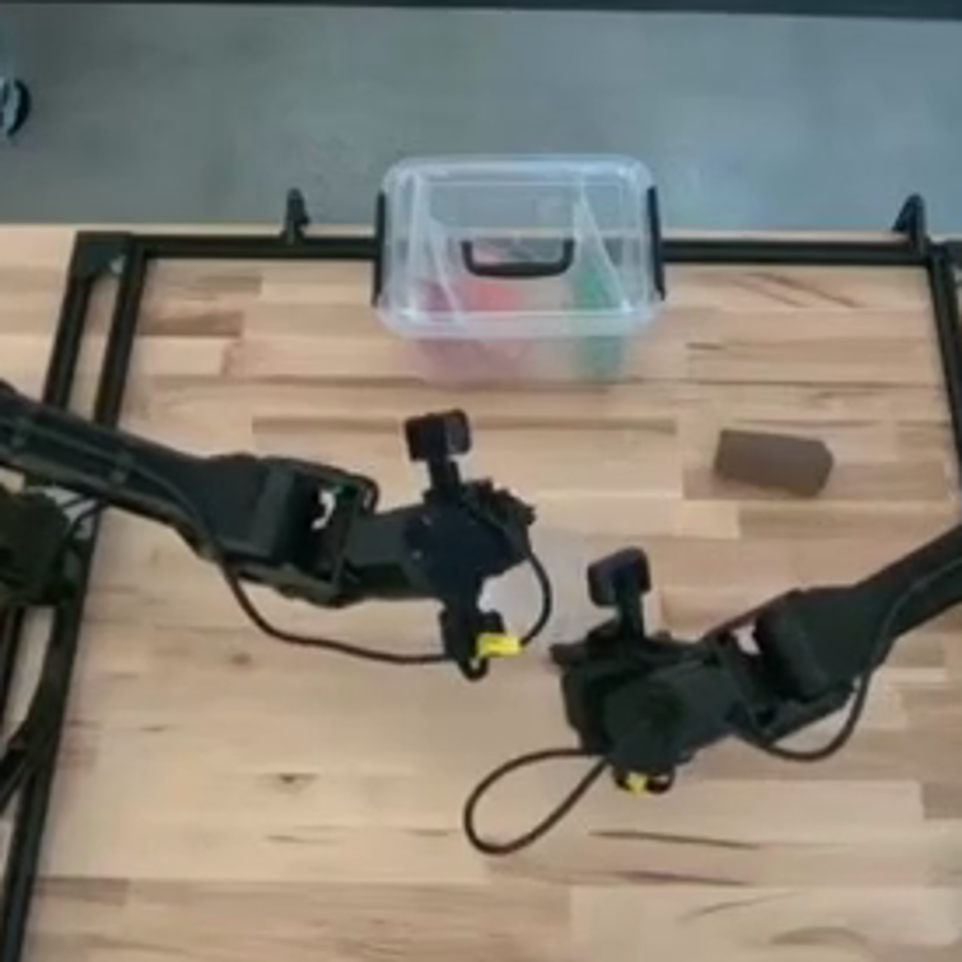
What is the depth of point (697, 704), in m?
0.707
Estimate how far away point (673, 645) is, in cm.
83.0
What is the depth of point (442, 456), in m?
0.808
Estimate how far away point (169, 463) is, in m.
0.688
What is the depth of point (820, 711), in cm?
73.4
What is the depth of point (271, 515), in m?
0.692
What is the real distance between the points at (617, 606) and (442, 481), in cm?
16.1
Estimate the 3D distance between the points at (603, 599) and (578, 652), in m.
0.077
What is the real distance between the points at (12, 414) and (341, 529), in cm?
20.7
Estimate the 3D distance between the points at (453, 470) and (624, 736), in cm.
22.6
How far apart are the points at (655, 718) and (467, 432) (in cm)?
24.2
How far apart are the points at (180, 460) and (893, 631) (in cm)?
46.2
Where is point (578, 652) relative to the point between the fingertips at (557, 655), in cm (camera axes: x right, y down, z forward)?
1.6, -1.1, -3.8
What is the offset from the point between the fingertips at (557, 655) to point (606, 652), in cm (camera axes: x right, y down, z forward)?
3.6, -1.8, -7.3
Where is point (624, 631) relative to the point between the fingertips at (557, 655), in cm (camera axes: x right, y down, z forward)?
5.0, -3.3, -6.8
